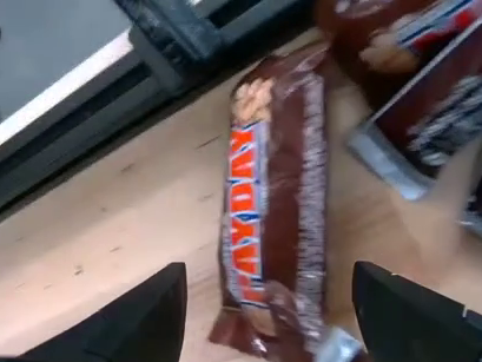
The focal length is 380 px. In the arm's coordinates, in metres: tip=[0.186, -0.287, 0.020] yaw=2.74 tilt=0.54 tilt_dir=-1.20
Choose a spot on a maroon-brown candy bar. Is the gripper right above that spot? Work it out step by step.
Maroon-brown candy bar: pixel (272, 264)
Going straight down, the gripper lands at: (280, 275)
Gap right in the image ~ -0.002 m
Gap up in the image ~ 0.002 m
Image right, in the arm's axes = (cos(yaw), sin(yaw)) = (cos(2.74), sin(2.74)) = (-0.920, 0.391)
Image up, in the arm's axes = (-sin(yaw), cos(yaw)) = (-0.391, -0.920)
Move = gap right * image right + gap up * image up = -0.002 * (-0.920, 0.391) + 0.002 * (-0.391, -0.920) = (0.001, -0.003) m
Goal = tip + move = (0.186, -0.287) + (0.001, -0.003) = (0.187, -0.290) m
Length of the move = sqrt(0.001**2 + (-0.003)**2) = 0.003 m
Lined up (within 0.02 m)? 0.003 < 0.02, so yes
